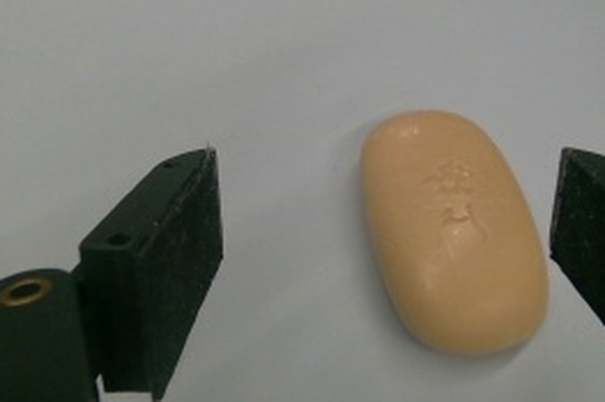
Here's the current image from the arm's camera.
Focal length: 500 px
* **length of the soap:** 8.8cm
* **the soap distance from lens:** 16.4cm
* **true width of the soap:** 5.7cm
